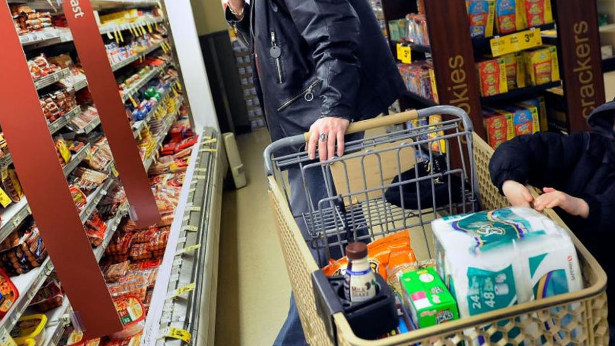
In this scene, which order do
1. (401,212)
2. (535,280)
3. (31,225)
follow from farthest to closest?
(31,225) > (401,212) > (535,280)

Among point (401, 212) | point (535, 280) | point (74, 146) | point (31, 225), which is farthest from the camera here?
point (74, 146)

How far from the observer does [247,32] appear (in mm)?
2464

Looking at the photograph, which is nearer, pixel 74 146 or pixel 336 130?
pixel 336 130

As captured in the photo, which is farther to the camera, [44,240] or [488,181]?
[44,240]

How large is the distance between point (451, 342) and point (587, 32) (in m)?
3.26

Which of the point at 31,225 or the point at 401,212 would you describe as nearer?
the point at 401,212

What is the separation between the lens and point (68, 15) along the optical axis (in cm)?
292

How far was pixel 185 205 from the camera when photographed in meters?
3.96

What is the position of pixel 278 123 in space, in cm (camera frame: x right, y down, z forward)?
(-11, -18, 230)

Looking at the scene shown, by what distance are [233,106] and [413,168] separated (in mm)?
6821

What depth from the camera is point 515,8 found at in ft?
12.4

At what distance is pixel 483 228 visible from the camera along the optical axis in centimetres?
117

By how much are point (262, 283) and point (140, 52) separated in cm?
270

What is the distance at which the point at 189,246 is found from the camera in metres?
3.37

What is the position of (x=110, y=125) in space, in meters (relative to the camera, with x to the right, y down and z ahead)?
(-0.98, -0.24, 3.14)

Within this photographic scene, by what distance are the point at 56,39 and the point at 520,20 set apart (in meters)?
2.77

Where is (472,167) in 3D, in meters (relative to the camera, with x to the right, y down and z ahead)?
(0.47, -0.02, 1.77)

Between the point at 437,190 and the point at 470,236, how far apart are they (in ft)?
2.67

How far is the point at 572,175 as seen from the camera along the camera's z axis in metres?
1.68

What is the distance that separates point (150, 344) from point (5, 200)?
76 centimetres

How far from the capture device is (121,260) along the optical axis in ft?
12.3

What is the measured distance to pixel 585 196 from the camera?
56.0 inches
